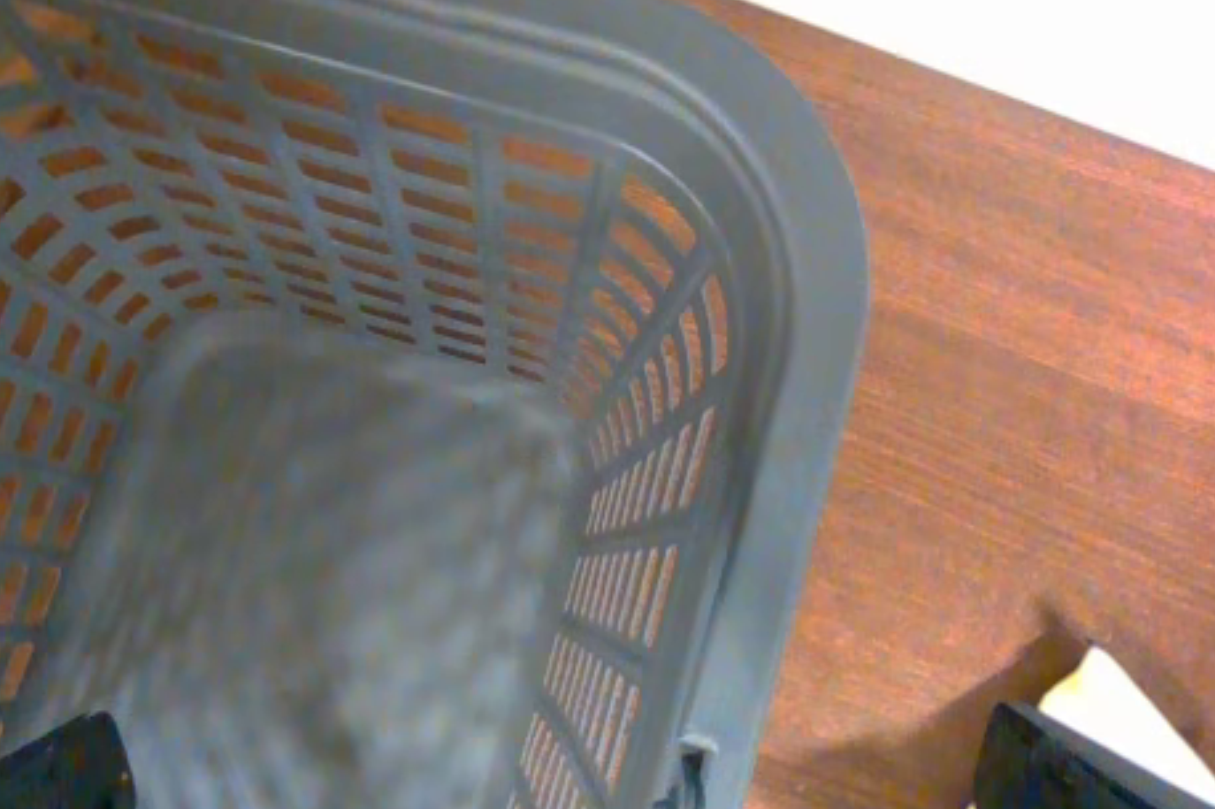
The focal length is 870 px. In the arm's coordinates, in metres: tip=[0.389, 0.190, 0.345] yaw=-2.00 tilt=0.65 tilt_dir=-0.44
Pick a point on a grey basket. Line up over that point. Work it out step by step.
Grey basket: at (340, 274)
Spot straight below the gripper: (547, 652)
Offset right in the picture ≈ -0.089 m
Offset up in the picture ≈ 0.156 m
Picture right, in the arm's axes = (cos(yaw), sin(yaw)) = (cos(-2.00), sin(-2.00)) = (-0.416, -0.909)
Picture up, in the arm's axes = (-sin(yaw), cos(yaw)) = (0.909, -0.416)
Move = offset right × picture right + offset up × picture up = -0.089 × (-0.416, -0.909) + 0.156 × (0.909, -0.416) = (0.179, 0.016) m
Goal = tip + move = (0.389, 0.190) + (0.179, 0.016) = (0.568, 0.206) m
Distance to move = √(0.179² + 0.016²) = 0.180 m
Lined up to begin with (within 0.02 m)? 0.180 ≥ 0.02, so no
